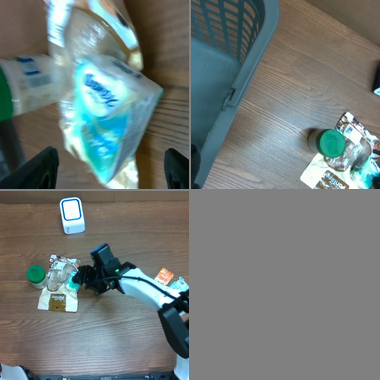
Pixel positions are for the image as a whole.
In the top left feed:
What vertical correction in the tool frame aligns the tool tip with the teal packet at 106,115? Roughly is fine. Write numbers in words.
Nineteen millimetres up
